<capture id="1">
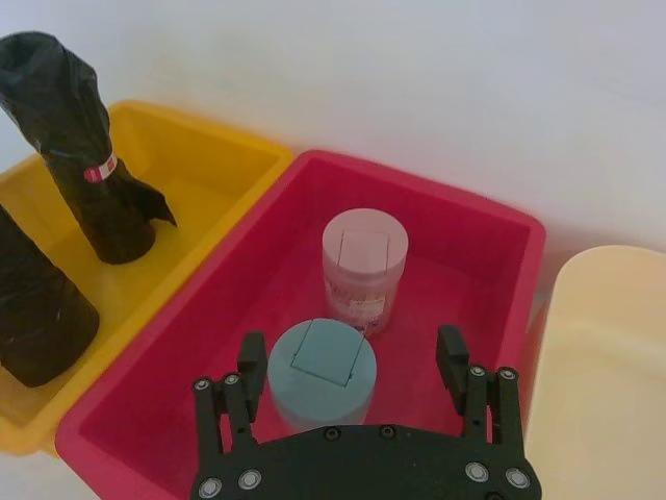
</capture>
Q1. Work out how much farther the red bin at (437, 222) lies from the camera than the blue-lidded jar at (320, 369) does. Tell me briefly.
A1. I'd say 11.2 cm.

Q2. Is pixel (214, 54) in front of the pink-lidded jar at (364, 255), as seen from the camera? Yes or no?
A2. No.

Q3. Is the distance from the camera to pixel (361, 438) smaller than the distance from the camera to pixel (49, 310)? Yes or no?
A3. Yes.

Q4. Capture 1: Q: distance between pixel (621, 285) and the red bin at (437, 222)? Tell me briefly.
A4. The distance is about 12.2 cm.

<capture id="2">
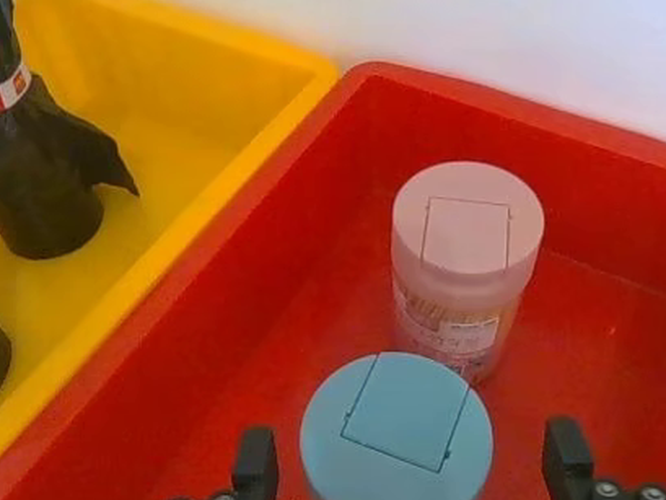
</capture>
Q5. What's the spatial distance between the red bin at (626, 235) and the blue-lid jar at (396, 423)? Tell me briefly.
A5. ~16.0 cm

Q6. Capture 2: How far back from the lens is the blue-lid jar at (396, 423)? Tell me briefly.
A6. That's 16.1 cm.

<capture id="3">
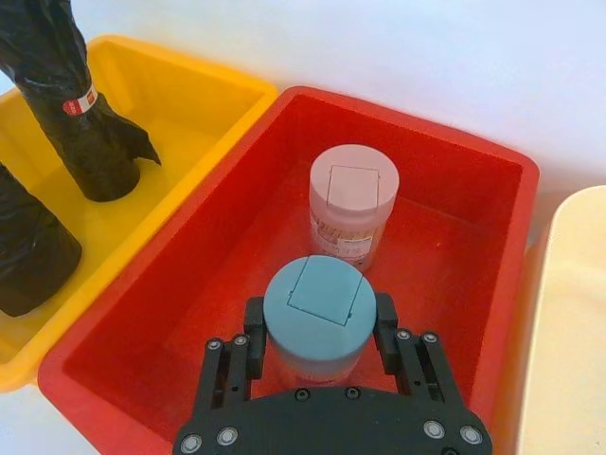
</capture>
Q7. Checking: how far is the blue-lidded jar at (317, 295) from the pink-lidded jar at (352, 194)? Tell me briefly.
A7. Estimated: 6.8 cm.

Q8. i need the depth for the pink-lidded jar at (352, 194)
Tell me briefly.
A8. I'd say 20.0 cm.

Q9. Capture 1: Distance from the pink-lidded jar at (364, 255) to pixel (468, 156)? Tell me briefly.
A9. Somewhere around 10.7 cm.

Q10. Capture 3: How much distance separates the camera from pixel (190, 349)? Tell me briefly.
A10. About 23.4 cm.

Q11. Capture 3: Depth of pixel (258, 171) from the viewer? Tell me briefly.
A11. I'd estimate 26.1 cm.

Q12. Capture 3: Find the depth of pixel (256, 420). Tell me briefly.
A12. About 9.6 cm from the camera.

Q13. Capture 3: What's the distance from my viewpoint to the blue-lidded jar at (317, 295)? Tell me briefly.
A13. 15.4 cm or so.

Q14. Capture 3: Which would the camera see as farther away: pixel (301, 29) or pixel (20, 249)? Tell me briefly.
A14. Pixel (301, 29) is further.

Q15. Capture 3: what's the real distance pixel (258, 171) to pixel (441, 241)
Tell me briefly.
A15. About 14.5 cm apart.

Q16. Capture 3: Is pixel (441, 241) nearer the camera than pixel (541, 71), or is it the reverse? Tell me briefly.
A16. Pixel (541, 71) sits closer.

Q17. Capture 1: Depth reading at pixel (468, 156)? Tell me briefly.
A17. Close to 27.2 cm.

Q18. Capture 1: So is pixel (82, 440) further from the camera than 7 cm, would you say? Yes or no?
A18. Yes.

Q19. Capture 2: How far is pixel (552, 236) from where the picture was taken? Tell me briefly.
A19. Approximately 28.8 cm.

